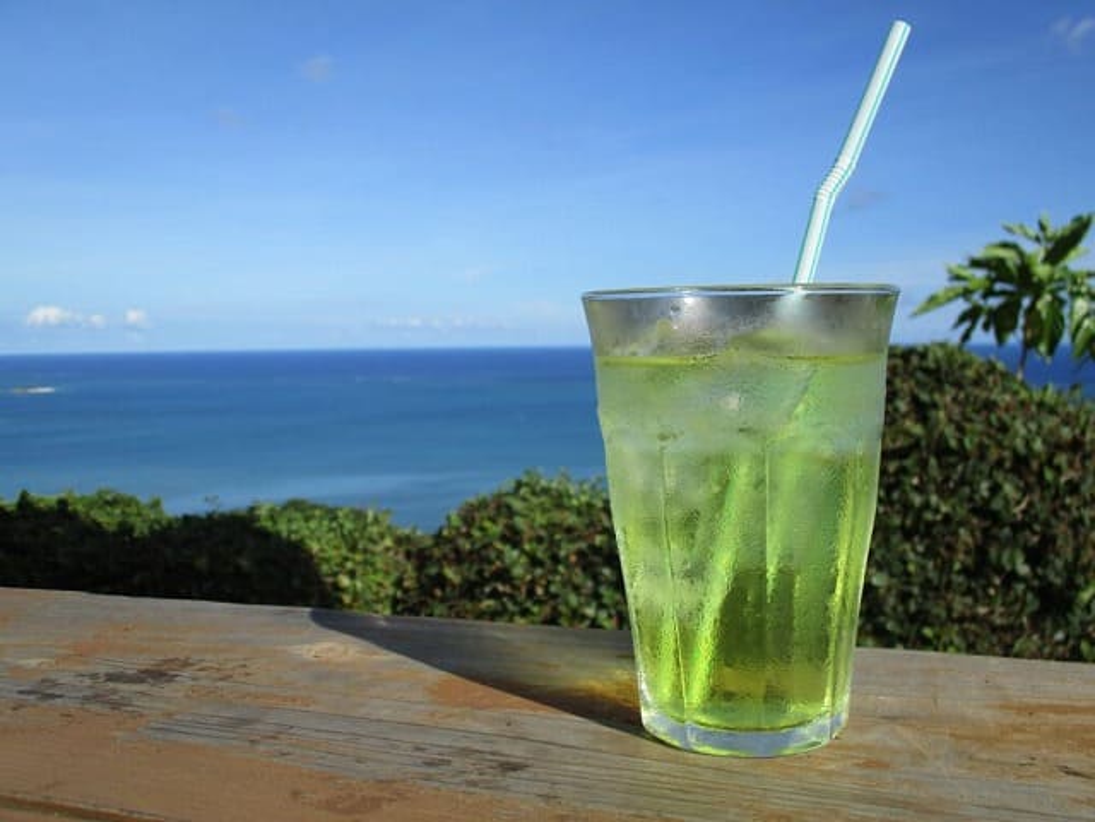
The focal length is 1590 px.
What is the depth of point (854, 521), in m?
0.445
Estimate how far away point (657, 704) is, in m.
0.440
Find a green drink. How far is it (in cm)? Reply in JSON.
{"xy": [741, 502], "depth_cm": 43.1}
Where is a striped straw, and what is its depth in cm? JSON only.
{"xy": [849, 151], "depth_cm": 45.1}
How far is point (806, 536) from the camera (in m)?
0.434
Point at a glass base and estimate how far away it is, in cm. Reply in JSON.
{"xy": [745, 738], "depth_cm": 42.6}
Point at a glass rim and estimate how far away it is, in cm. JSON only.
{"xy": [746, 290], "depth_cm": 42.1}
